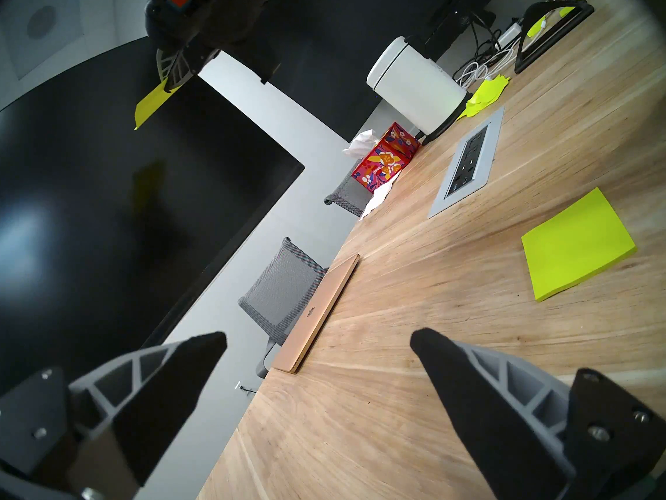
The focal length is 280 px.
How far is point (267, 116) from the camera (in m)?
2.498
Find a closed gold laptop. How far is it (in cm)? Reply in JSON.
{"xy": [318, 317], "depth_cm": 59.4}
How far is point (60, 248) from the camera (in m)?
0.251
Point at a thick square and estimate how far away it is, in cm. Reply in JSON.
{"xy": [576, 243], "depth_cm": 18.0}
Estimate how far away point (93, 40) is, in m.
1.521
